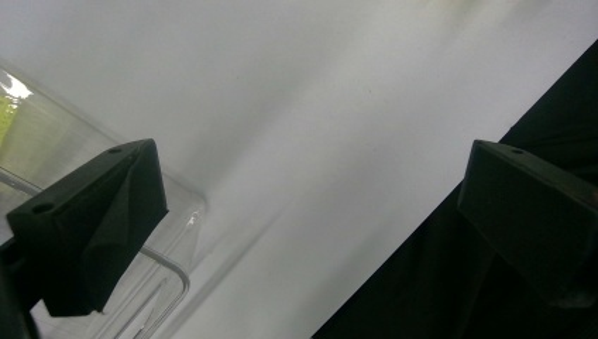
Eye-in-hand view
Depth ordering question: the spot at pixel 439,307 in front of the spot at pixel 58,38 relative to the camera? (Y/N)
N
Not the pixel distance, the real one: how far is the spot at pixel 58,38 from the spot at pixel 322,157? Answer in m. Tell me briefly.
0.16 m or so.
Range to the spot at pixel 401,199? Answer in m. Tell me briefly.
Roughly 0.22 m from the viewpoint.
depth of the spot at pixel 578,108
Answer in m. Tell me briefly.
Roughly 0.27 m from the viewpoint.
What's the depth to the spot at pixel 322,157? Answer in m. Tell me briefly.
Roughly 0.20 m.
